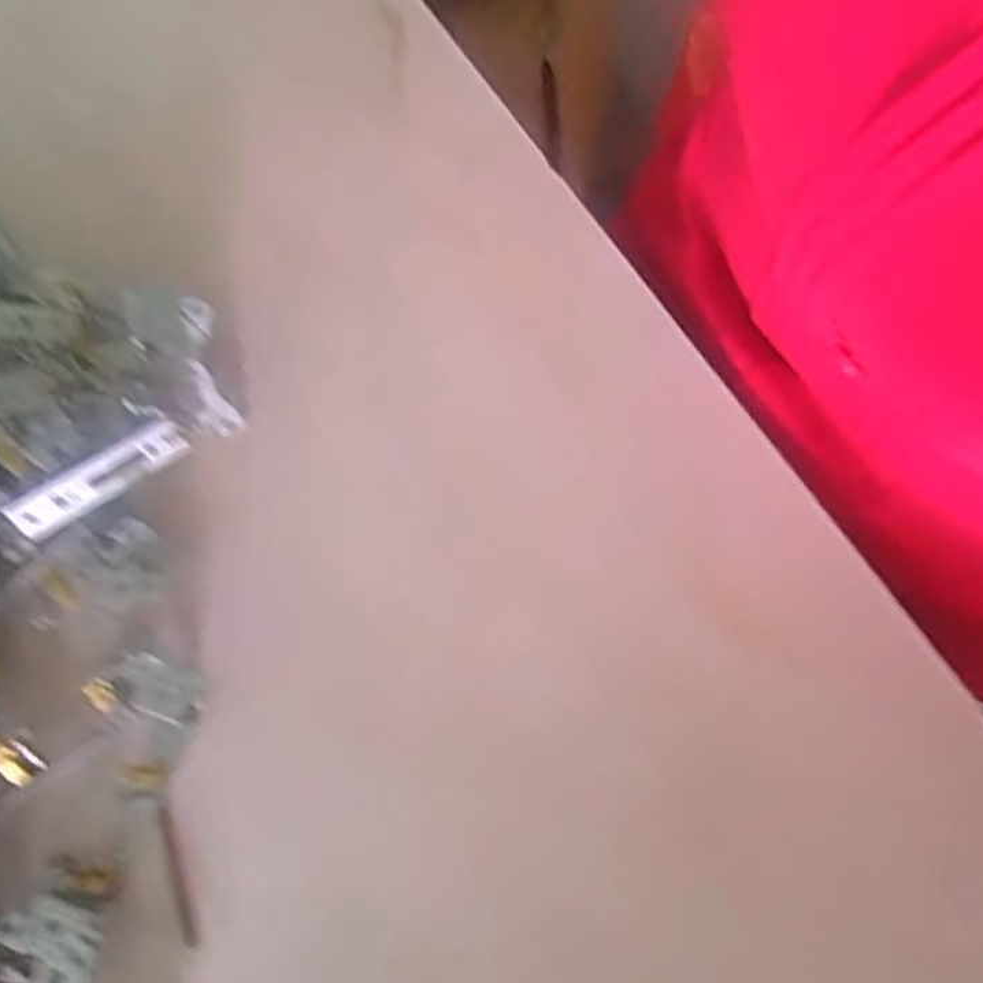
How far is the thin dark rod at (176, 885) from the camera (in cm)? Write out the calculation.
Edge pixels: (161, 807), (194, 947)
Actual size ≈ 5.3 cm
Size in pixels = √((194 − 161)² + (947 − 807)²) = 144 px
Focal length ≈ 840 px
Depth = focal length × actual size ÷ size in pixels = 840 × 5.3 ÷ 144 = 30.9 cm
